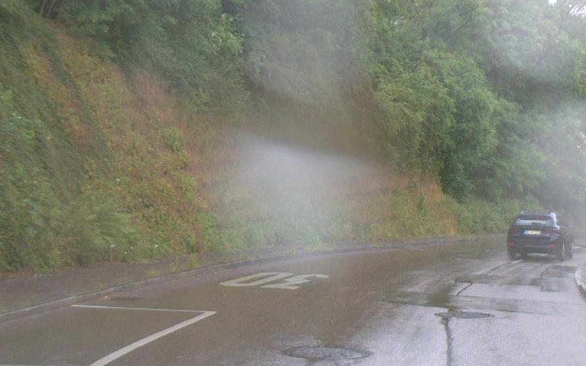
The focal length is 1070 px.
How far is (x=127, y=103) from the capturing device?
80.7 ft

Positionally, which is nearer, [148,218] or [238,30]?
[148,218]

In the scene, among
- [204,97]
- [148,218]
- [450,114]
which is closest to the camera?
[148,218]

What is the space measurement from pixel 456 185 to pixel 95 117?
34.3 m

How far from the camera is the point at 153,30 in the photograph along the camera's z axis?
27392mm

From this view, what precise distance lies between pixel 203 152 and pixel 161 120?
259cm

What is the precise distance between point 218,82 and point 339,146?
29.7ft

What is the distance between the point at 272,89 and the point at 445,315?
22.1m

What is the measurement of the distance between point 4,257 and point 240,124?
1584 cm

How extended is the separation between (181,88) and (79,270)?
1156cm

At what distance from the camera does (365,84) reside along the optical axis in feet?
142

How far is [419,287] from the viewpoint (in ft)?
60.5

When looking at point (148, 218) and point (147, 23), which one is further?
point (147, 23)

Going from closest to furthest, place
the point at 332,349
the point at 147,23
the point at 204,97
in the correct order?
the point at 332,349 → the point at 147,23 → the point at 204,97

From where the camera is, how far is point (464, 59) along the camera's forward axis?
53.9 m

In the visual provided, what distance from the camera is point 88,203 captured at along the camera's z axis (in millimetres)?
20138

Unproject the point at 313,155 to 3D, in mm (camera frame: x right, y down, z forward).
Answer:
(721, -939, 37738)

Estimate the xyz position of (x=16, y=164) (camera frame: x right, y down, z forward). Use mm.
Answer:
(-4337, -281, 17532)

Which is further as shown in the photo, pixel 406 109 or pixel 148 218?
pixel 406 109

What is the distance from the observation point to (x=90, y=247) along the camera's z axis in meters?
19.4

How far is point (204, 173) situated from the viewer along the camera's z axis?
2839 centimetres

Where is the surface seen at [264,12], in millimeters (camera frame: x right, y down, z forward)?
(-945, -5532, 36505)

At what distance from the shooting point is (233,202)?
28.6 m
